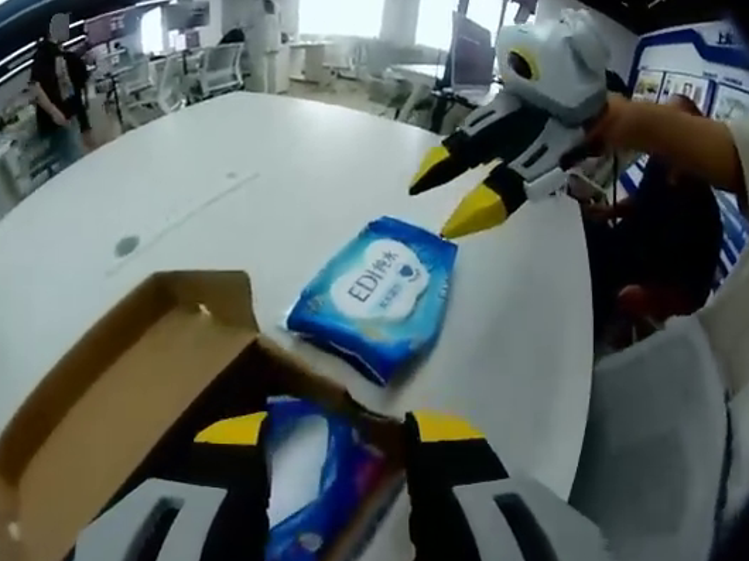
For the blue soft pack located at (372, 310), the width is 11.8 cm.
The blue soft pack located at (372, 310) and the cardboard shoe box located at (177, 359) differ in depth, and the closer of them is the cardboard shoe box.
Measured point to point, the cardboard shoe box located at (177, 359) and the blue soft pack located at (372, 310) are 16.0 cm apart.
